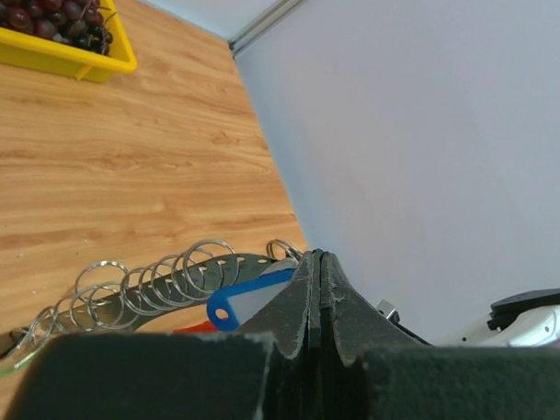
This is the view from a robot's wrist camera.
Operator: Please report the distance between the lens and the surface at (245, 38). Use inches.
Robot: 39.2 in.
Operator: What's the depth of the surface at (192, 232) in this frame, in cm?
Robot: 62.5 cm.
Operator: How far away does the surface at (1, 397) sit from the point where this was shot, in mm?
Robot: 370 mm.
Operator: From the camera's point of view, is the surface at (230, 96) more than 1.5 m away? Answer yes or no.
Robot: No.
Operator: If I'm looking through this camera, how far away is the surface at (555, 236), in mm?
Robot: 670 mm.
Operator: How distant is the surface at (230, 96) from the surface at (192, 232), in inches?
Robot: 14.7 in.
